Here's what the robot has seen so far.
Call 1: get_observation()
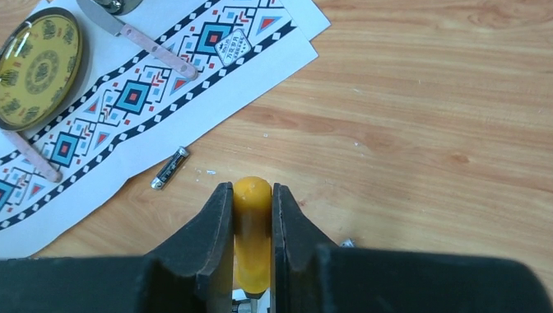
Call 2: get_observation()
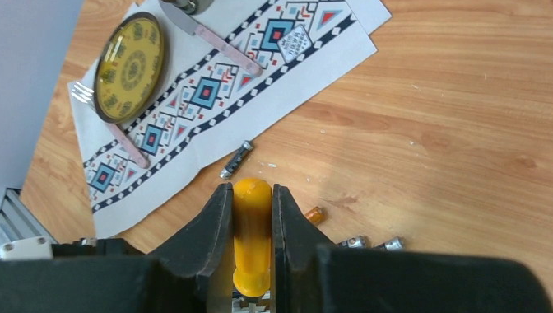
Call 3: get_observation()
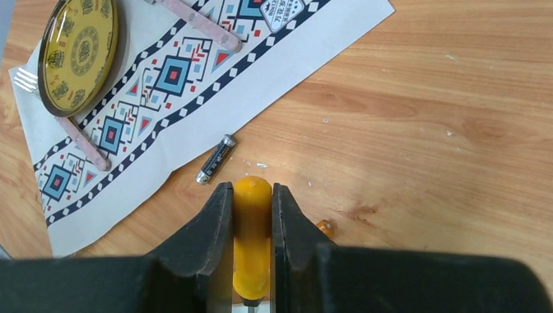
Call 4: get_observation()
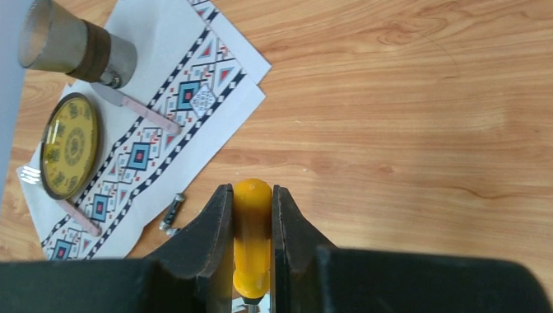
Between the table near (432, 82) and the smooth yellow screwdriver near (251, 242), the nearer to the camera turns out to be the smooth yellow screwdriver.
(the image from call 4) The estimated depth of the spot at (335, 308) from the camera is 33 mm.
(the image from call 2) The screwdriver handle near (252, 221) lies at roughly 126 mm from the camera.
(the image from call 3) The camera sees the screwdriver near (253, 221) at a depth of 126 mm.
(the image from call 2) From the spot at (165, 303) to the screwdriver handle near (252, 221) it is 82 mm.
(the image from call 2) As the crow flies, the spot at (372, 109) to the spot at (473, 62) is 69 mm.
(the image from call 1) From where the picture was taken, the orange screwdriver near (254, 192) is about 128 mm away.
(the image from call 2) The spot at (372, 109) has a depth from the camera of 267 mm.
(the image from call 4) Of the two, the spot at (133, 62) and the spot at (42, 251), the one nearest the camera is the spot at (133, 62).
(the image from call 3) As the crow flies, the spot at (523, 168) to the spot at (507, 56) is 54 mm.
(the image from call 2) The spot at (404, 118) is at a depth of 253 mm.
